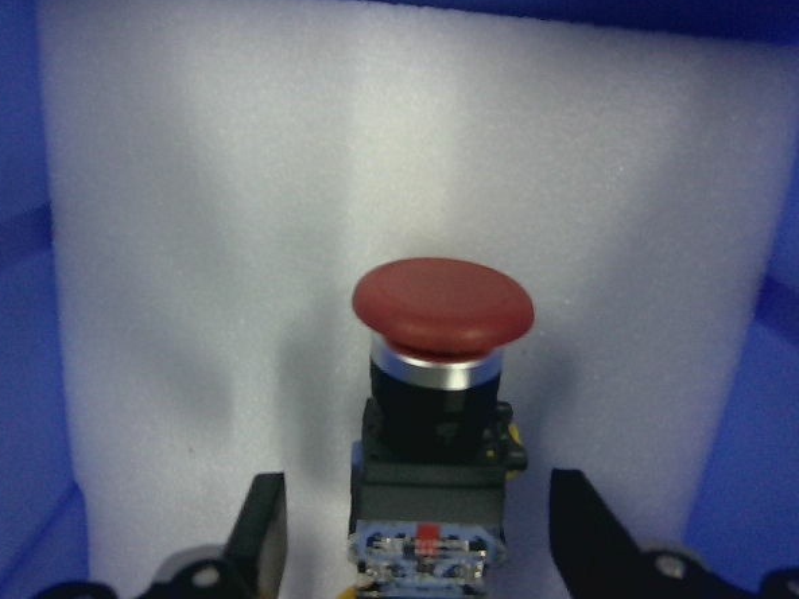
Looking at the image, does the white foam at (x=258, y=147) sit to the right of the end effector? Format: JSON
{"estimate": false}

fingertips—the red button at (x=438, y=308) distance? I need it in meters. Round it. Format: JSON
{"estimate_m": 0.06}

